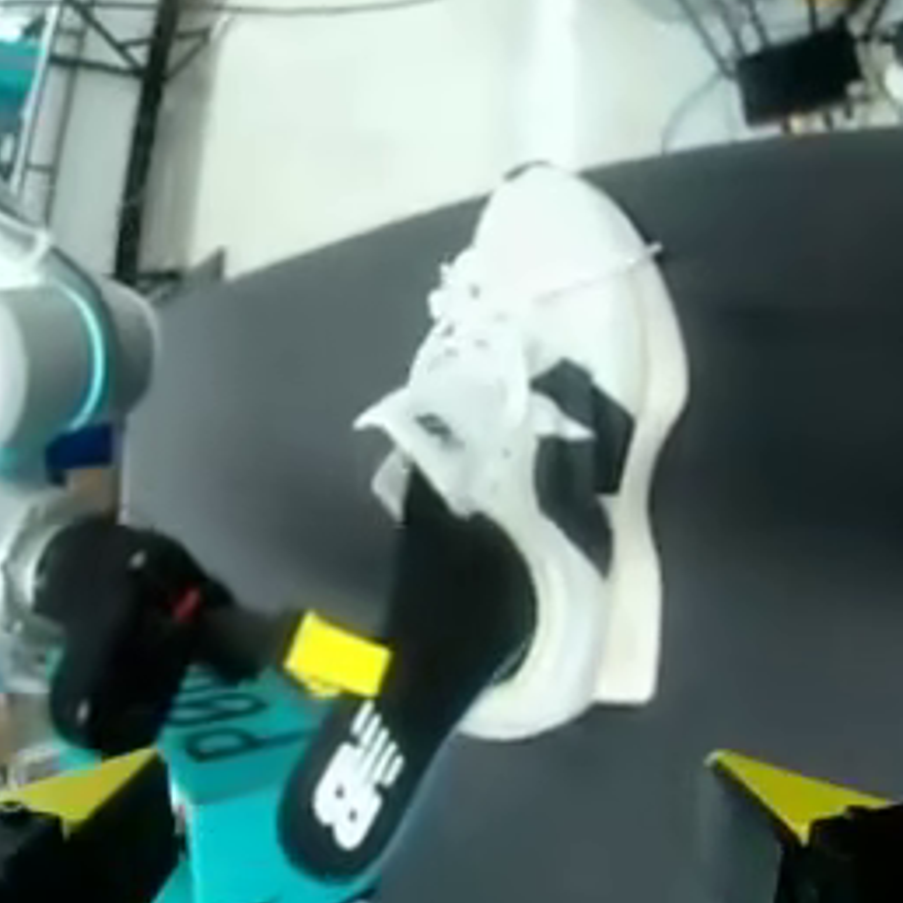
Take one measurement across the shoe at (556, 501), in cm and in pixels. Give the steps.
Actual size ≈ 24.9 cm
Opposite edges: (476, 235), (617, 700)
Size in the image = √((617 - 476)² + (700 - 235)²) = 486 px
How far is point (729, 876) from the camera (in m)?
0.084
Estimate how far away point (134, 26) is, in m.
2.847
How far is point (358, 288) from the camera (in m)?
0.554
